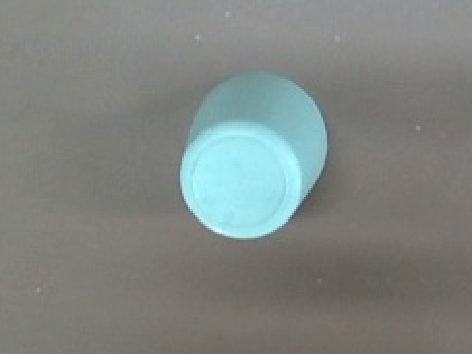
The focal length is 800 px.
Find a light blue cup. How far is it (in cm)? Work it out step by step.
Pixel: (257, 150)
Endpoints: (194, 127), (310, 185)
Apparent span = √((310 − 194)² + (185 − 127)²) = 130 px
Physical span ≈ 6.0 cm
Distance from the camera = focal length × physical span / apparent span = 800 × 6.0 / 130 = 36.9 cm
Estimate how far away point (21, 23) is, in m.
0.421
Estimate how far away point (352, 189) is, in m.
0.455
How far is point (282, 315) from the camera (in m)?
0.486
